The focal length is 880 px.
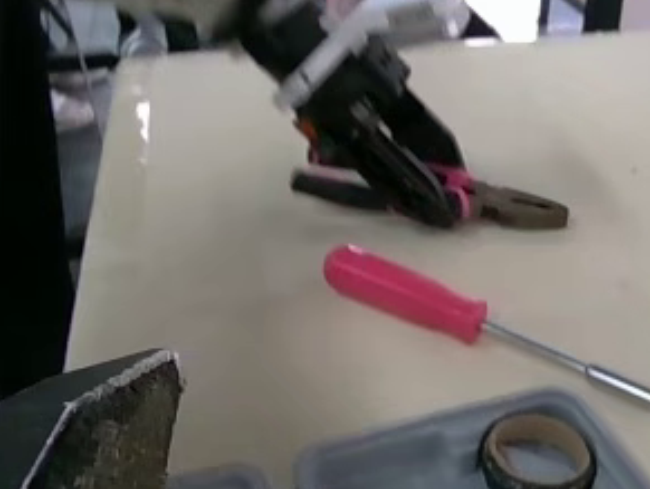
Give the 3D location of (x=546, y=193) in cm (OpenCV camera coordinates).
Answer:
(13.5, -3.2, 53.4)

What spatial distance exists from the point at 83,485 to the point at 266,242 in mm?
424

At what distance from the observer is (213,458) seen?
13.85 inches

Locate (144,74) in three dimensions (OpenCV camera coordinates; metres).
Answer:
(-0.141, -0.132, 0.716)

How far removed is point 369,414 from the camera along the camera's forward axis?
37.3cm

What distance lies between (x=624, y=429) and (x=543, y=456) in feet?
0.157

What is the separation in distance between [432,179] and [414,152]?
0.021 m

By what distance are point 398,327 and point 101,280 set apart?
0.157 metres

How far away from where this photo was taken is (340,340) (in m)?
0.421

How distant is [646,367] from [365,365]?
0.129 metres

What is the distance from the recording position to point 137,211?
528 mm

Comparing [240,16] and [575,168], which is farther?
[575,168]

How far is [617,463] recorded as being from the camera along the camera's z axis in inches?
12.35

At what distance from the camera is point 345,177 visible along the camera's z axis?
1.661 feet

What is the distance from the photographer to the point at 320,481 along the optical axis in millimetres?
314

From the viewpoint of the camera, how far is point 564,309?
433 mm

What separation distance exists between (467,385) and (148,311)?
163mm

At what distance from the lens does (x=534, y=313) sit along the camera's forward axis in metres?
0.431

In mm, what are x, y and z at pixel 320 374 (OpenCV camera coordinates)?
(-2, 59, 400)
